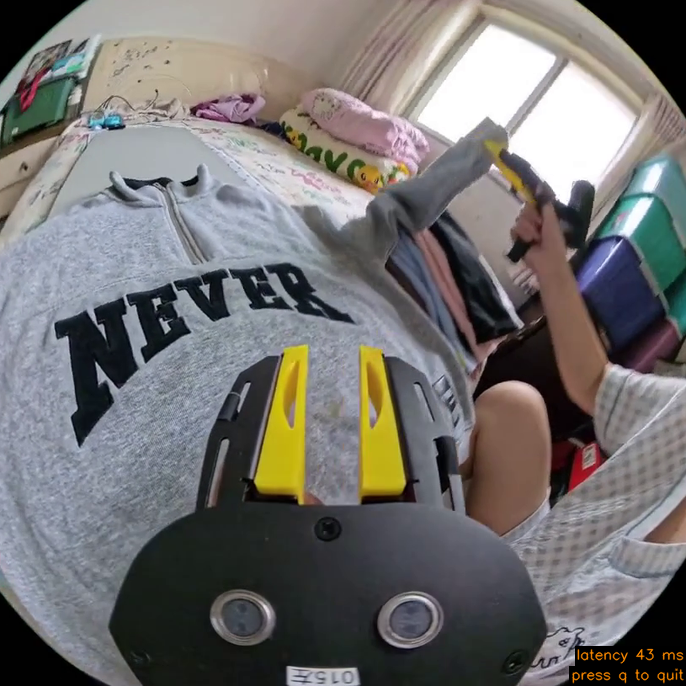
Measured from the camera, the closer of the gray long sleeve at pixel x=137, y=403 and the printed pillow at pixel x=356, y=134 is the gray long sleeve.
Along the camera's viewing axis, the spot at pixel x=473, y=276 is fifty-one centimetres out.
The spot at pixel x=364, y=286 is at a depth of forty-seven centimetres.
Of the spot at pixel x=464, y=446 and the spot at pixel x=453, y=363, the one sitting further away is the spot at pixel x=453, y=363.
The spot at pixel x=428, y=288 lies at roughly fifty-three centimetres from the camera.
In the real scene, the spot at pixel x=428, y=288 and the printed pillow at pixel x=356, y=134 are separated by one hundred twenty-nine centimetres, point to point.
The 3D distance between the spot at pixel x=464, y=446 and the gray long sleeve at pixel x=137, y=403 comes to forty-seven centimetres.
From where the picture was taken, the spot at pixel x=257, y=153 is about eighty-six centimetres away.
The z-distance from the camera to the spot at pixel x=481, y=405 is forty-four centimetres.
